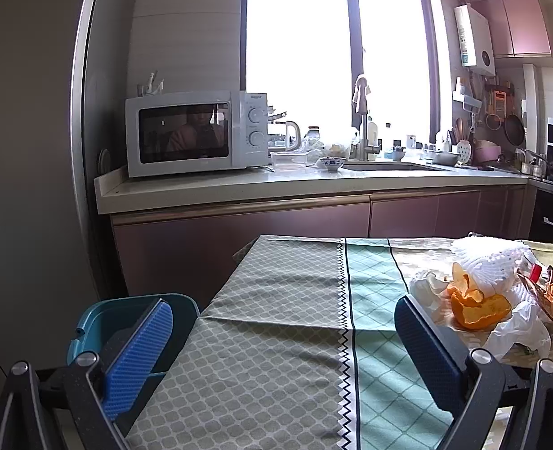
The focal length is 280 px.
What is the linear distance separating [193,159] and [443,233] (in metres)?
0.96

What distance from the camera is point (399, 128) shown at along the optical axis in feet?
4.74

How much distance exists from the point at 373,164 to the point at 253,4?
3.505 feet

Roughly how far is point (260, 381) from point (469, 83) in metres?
2.28

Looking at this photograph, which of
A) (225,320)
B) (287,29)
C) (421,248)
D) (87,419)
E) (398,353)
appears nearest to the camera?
(87,419)

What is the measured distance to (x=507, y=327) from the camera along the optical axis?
18.9cm

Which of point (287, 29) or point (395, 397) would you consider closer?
point (395, 397)

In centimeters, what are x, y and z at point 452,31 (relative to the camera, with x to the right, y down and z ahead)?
(130.3, -144.1, 136.3)

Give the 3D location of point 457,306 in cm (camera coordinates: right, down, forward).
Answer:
(20.8, 9.5, 25.9)

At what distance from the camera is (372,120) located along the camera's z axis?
1.31 m

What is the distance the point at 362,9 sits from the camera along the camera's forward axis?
4.209ft

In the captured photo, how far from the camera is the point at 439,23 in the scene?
1.37 metres

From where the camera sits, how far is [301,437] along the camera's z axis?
0.513 feet

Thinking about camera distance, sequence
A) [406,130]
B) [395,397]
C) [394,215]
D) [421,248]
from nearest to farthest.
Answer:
[395,397]
[421,248]
[394,215]
[406,130]

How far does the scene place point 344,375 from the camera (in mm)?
215

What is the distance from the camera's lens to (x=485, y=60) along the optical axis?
135.6 cm

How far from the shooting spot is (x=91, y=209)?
54.0cm

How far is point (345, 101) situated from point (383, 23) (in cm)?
69.7

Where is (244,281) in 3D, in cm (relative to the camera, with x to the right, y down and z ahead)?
(-4.4, 7.8, 37.5)

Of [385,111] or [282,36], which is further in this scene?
[385,111]

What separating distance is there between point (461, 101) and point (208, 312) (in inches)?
79.15

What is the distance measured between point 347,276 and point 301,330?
14.1 cm

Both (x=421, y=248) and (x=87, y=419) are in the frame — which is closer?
(x=87, y=419)
